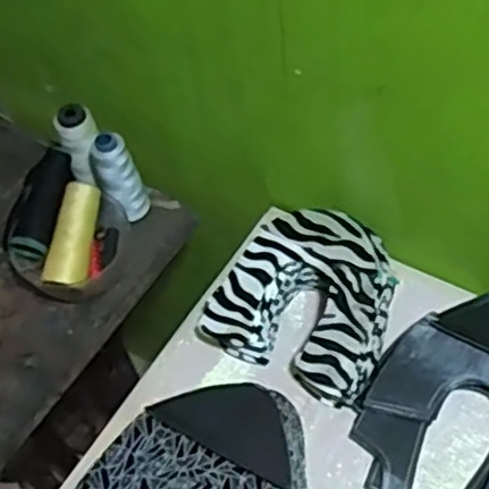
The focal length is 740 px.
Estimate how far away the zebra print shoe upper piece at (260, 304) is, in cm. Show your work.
Opposite edges: (225, 271), (382, 351)
Real span ≈ 17.3 cm
Apparent span = √((382 − 225)² + (351 − 271)²) = 176 px
Depth = focal length × real span / apparent span = 740 × 17.3 / 176 = 72.7 cm
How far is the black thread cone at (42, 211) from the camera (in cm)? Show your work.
Opposite edges: (57, 146), (20, 260)
Real span ≈ 12.5 cm
Apparent span = √((57 − 20)² + (260 − 146)²) = 120 px
Depth = focal length × real span / apparent span = 740 × 12.5 / 120 = 77.1 cm
